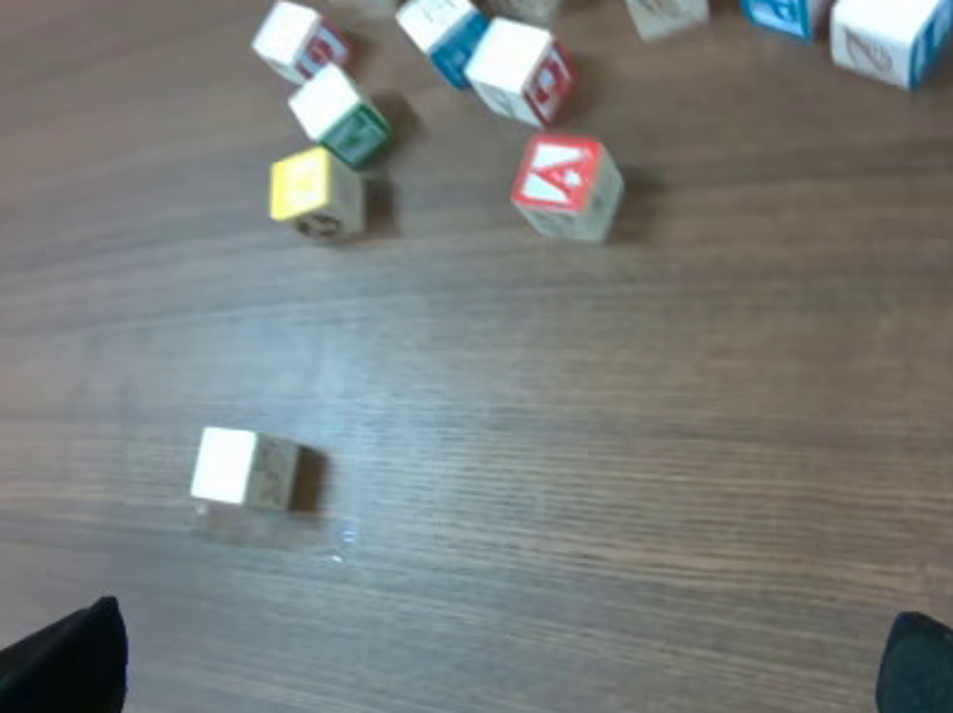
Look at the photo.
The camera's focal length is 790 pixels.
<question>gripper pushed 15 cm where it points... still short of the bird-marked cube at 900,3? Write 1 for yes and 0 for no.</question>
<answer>1</answer>
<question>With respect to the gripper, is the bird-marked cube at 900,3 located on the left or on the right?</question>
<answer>right</answer>
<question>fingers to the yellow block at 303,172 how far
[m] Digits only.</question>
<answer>0.303</answer>
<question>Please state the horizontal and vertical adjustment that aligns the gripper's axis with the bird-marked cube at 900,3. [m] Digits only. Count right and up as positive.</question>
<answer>(0.135, 0.072)</answer>
